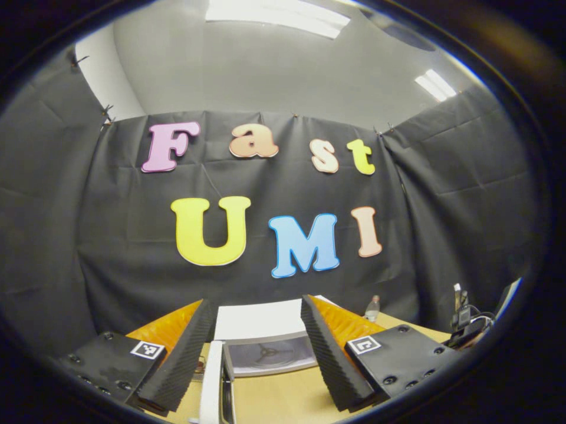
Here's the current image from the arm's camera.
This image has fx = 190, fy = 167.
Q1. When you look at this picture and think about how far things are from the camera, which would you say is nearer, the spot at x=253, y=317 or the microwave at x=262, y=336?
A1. microwave at x=262, y=336

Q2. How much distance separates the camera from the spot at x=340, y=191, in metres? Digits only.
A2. 1.013

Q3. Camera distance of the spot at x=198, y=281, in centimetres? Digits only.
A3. 65.6

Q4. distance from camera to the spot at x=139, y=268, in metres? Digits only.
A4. 0.573

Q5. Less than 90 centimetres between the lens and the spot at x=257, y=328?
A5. yes

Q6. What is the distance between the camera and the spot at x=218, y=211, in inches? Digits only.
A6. 31.0

